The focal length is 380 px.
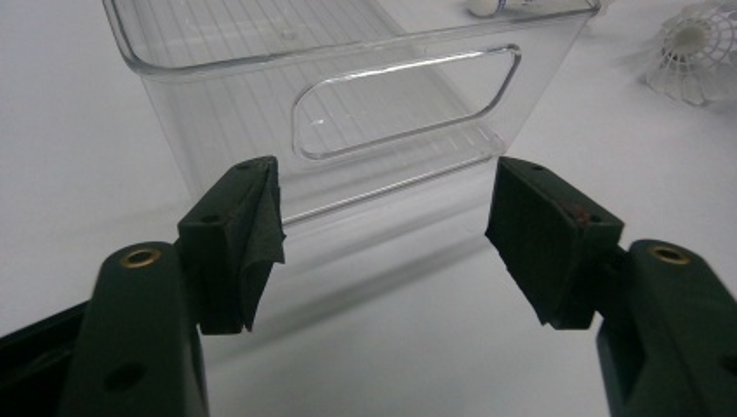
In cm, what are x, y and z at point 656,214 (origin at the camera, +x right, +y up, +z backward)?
(14.7, -0.3, -19.0)

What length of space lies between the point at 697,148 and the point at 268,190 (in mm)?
265

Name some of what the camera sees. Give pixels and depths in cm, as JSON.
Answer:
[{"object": "white skirt", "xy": [690, 52], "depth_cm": 27.4}]

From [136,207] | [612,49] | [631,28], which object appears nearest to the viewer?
[136,207]

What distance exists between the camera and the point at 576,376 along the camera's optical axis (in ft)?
0.442

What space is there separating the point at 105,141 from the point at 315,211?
0.099 metres

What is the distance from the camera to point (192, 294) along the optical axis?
74 millimetres

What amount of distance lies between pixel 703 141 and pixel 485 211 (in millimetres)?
171

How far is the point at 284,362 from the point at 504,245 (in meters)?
0.079

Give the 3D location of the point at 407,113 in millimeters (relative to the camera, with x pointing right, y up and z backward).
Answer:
(22, 51, -205)

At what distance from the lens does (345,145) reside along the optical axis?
18.4 cm

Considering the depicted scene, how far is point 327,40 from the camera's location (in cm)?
23.7

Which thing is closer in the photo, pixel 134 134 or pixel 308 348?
pixel 308 348

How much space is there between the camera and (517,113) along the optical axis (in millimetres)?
170

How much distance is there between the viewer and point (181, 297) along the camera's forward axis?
0.062 metres

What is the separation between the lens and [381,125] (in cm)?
19.6

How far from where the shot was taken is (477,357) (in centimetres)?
13.4

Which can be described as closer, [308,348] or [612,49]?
[308,348]
